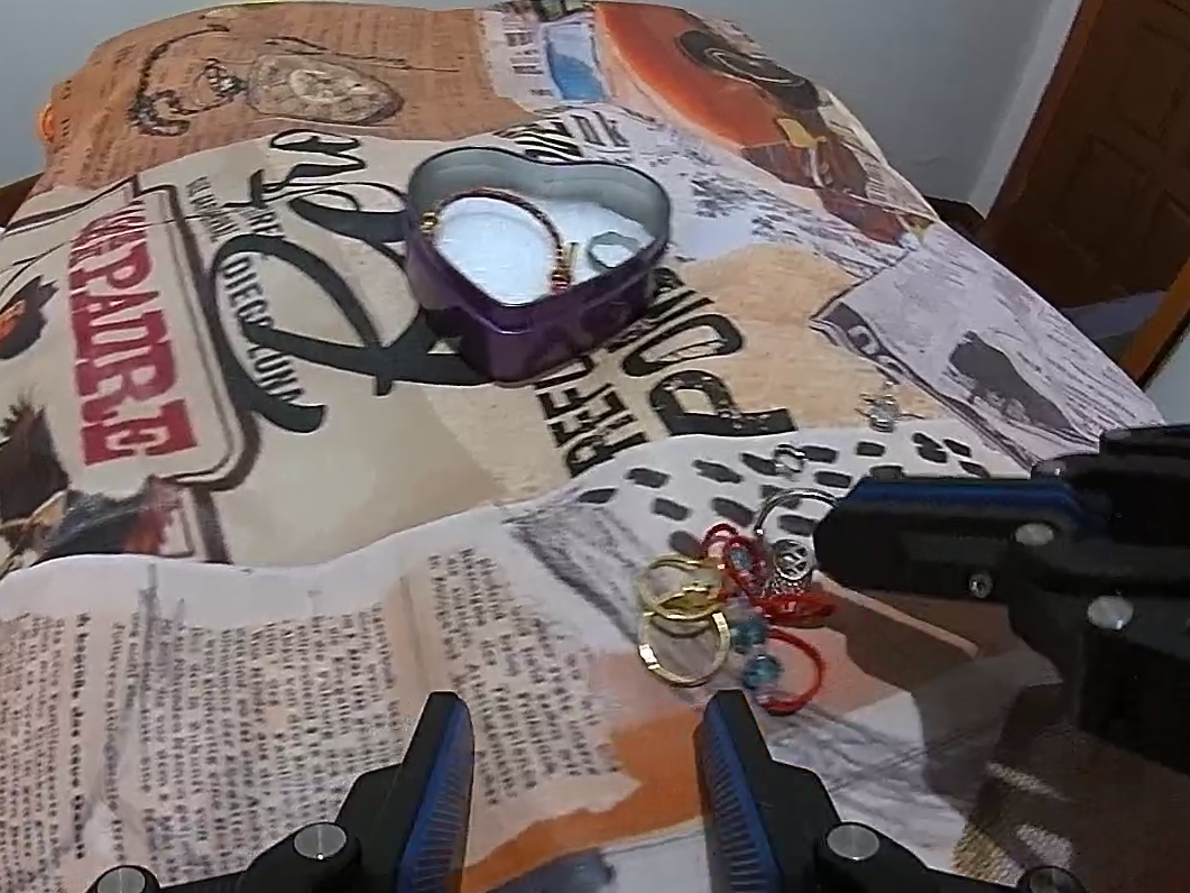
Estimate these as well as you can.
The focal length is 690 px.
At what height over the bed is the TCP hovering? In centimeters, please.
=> 1.5 cm
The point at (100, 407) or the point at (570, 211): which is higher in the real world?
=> The point at (570, 211)
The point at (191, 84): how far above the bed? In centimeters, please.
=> 2.3 cm
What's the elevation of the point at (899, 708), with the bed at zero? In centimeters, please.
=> 2.5 cm
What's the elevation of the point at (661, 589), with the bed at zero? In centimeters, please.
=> 1.9 cm
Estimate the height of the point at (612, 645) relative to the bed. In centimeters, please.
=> 1.7 cm
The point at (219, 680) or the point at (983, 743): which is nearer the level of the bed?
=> The point at (219, 680)
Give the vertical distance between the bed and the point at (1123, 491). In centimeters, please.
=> 7.3 cm
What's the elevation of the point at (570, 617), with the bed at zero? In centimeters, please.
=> 1.5 cm
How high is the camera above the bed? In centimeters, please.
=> 13.7 cm
